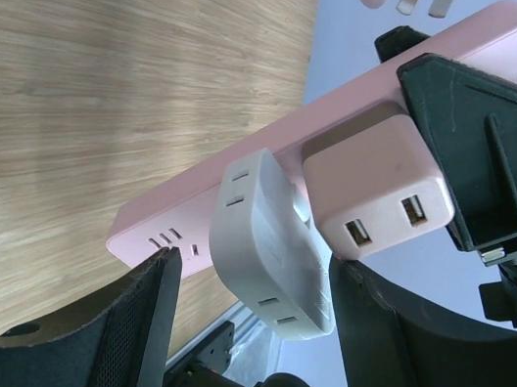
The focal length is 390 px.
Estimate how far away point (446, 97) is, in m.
0.129
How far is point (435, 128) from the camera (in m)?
0.136
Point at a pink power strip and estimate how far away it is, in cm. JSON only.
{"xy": [508, 41], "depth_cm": 12.6}
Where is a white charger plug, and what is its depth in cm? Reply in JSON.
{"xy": [271, 256], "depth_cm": 11.7}
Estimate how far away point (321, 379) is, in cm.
67.4
